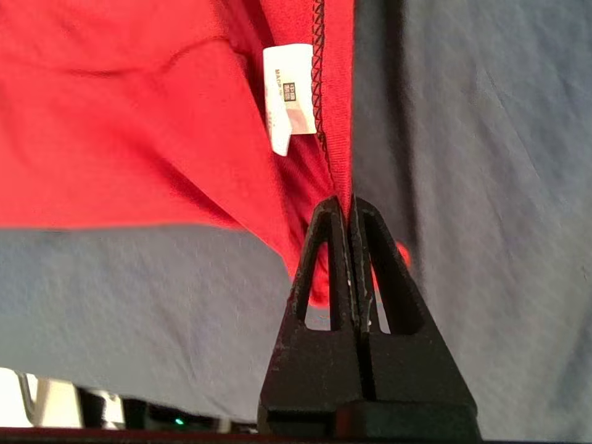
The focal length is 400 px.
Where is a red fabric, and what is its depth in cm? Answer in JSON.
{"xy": [89, 99], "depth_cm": 15.6}
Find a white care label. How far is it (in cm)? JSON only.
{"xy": [290, 57], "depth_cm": 12.0}
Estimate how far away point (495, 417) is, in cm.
18.2
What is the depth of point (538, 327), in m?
0.160
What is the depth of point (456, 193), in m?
0.149
